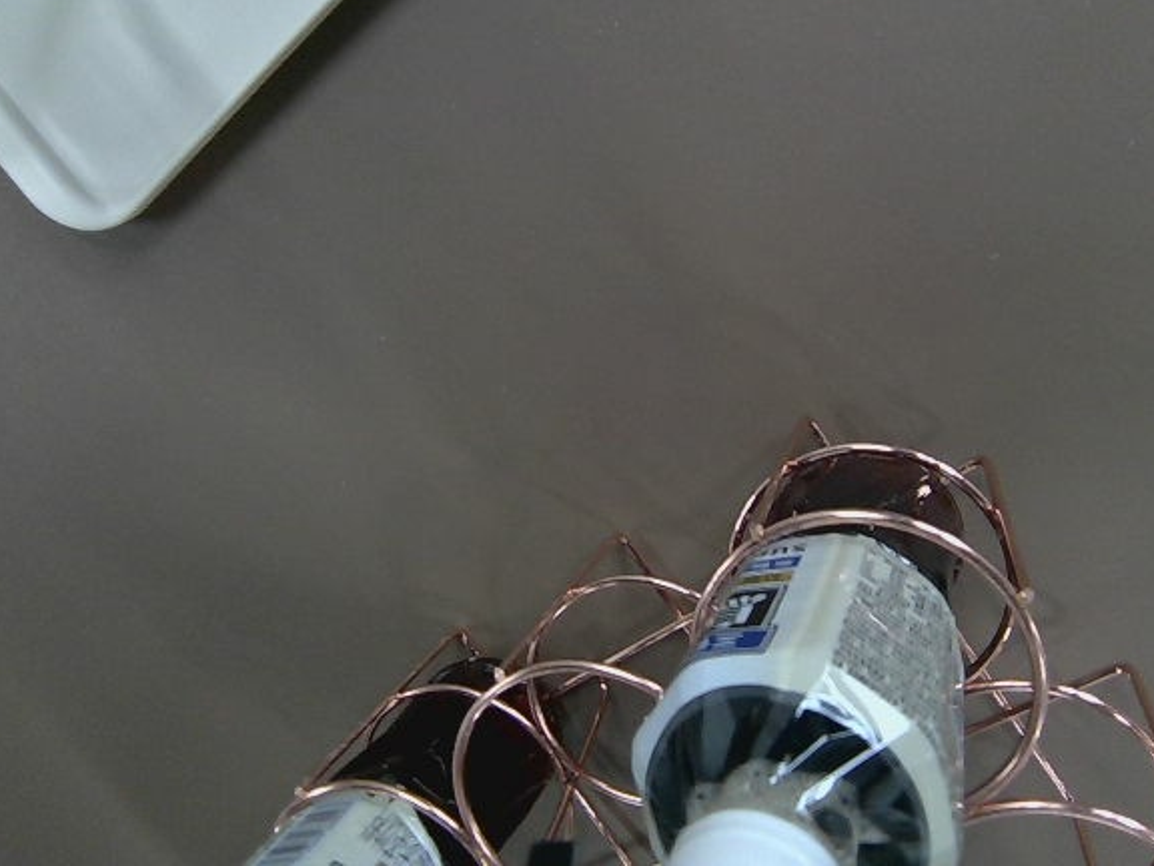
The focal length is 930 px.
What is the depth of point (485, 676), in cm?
37.8
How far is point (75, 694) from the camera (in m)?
0.45
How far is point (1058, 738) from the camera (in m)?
0.35
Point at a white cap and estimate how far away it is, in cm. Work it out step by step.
Position in the image: (732, 836)
Edge pixels: (678, 837), (816, 837)
Size in the image = 816 − 678 = 138 px
True size ≈ 2.3 cm
Distance = focal length × true size ÷ size in the image = 930 × 2.3 ÷ 138 = 15.5 cm
